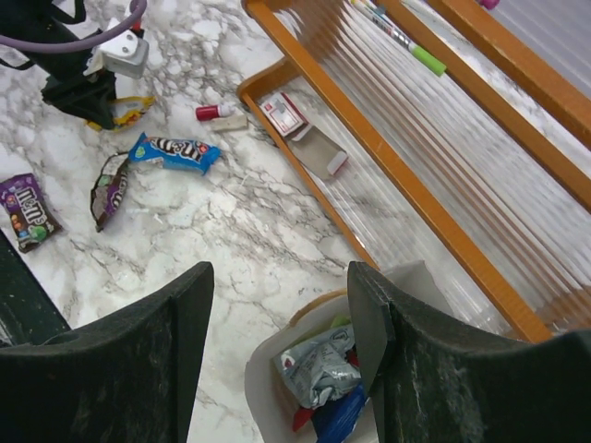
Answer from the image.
Input: What forward distance along the approach axis separates the fingertips from the blue packet @ (183, 154) in inches?
Output: 12 inches
Input: Which direction and how far sideways to align the fingertips with the blue packet @ (183, 154) in inches?
Output: 6 inches to the left
